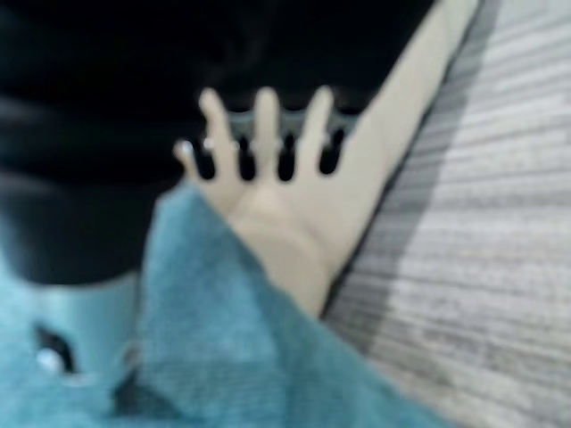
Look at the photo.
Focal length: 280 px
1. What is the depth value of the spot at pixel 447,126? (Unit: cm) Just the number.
54.0
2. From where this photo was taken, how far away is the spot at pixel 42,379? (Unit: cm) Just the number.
10.7
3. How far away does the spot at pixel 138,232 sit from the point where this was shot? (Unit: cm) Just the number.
6.8
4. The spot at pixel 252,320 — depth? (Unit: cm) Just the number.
12.8
